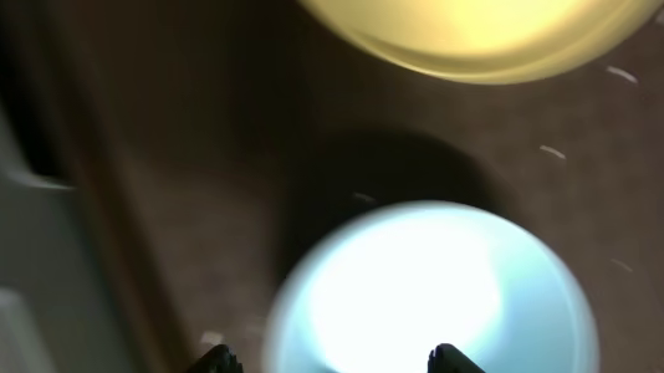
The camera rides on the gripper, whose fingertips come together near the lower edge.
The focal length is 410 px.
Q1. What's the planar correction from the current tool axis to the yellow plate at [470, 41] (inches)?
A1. Move 2.5 in to the right and 2.6 in up.

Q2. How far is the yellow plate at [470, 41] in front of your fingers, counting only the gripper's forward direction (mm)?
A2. Around 128 mm forward.

